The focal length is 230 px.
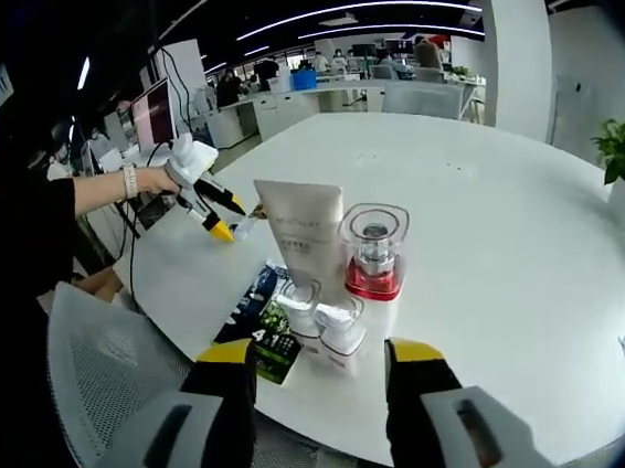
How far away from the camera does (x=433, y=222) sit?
352mm

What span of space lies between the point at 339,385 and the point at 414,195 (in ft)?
1.181

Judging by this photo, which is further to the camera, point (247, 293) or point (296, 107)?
point (296, 107)

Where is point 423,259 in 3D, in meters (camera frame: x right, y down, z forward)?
(0.155, 0.036, 0.299)

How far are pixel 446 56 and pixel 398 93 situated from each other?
4193 millimetres

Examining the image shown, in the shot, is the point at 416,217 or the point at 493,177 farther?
the point at 493,177

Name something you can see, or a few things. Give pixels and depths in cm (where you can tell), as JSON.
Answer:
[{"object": "white mesh chair", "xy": [104, 382]}, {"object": "dark printed packet", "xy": [261, 323], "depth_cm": 26.7}, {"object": "white tube", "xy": [299, 235], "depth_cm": 15.1}]

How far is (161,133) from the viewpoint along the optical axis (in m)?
0.580

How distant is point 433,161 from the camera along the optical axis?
1.696ft

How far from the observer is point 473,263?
0.272 meters

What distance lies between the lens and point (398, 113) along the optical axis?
3.375 ft

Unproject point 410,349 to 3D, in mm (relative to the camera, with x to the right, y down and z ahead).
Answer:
(44, 53, 91)

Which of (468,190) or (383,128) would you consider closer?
(468,190)

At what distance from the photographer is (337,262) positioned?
0.150 meters

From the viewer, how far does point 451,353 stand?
19.2 centimetres

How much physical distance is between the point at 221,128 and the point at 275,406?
3848 mm

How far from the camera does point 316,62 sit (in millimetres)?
3868

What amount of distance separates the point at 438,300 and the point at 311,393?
18.2cm
